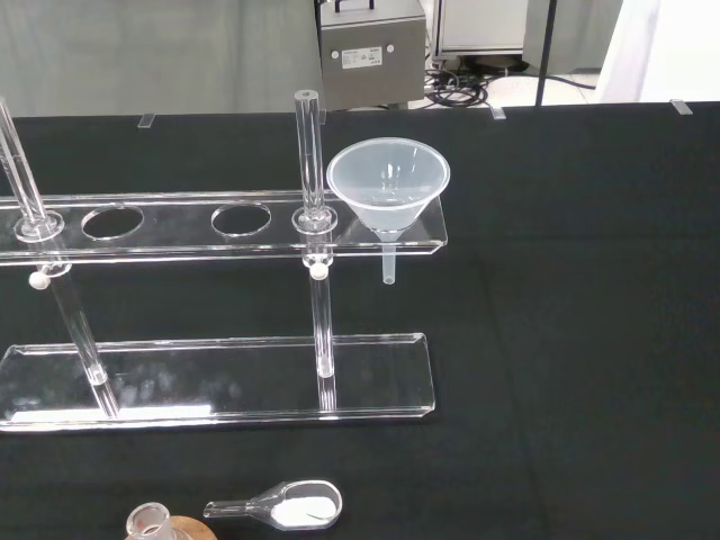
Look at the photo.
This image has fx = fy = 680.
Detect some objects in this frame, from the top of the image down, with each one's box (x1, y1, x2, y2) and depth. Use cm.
1. gray metal box: [321, 0, 425, 110], 169.5 cm
2. black cable bundle: [421, 60, 595, 109], 219.6 cm
3. clear acrylic funnel stand: [0, 90, 447, 432], 63.5 cm
4. clear plastic funnel: [327, 138, 450, 285], 53.7 cm
5. glass scoop with powder: [204, 480, 342, 531], 52.8 cm

